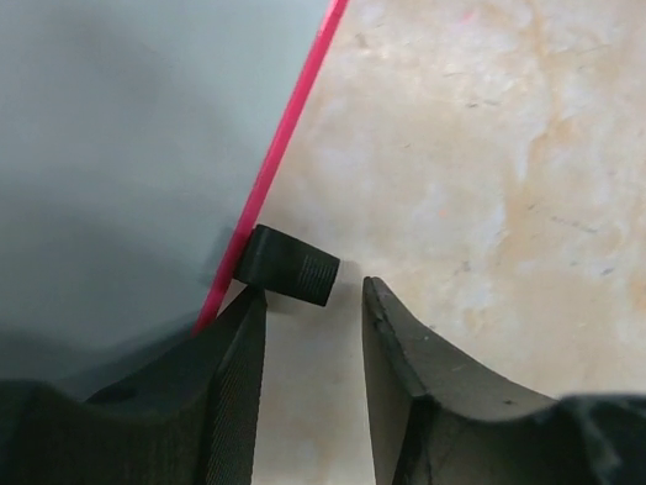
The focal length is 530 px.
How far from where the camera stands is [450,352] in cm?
9.6

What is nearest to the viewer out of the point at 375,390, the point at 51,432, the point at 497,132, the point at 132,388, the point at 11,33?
the point at 51,432

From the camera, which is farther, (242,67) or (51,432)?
(242,67)

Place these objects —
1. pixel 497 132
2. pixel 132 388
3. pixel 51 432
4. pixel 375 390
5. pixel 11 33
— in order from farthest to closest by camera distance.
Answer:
pixel 497 132 → pixel 11 33 → pixel 375 390 → pixel 132 388 → pixel 51 432

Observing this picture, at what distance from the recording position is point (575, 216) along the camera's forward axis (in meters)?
0.167

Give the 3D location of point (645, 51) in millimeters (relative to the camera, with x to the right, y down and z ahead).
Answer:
(102, -60, 165)

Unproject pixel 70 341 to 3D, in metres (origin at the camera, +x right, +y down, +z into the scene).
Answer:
(-0.070, 0.028, 0.148)

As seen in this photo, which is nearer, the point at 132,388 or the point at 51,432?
the point at 51,432

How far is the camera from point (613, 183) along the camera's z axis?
168 millimetres

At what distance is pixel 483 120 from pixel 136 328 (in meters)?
0.119

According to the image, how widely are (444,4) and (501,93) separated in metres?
0.031

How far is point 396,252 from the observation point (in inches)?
6.28

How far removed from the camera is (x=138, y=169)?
14.7 centimetres

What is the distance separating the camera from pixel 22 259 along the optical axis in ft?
0.474

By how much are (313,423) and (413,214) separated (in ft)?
0.227

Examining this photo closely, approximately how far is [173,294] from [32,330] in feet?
0.129

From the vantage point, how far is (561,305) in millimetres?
169

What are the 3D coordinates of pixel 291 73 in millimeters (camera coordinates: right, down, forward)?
(-9, -48, 150)

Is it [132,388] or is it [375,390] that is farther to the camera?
[375,390]

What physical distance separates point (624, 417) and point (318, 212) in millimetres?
124

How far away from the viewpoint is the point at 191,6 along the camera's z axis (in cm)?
14.5

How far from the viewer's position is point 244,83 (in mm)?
149

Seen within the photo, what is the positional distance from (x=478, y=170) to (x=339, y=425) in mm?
87
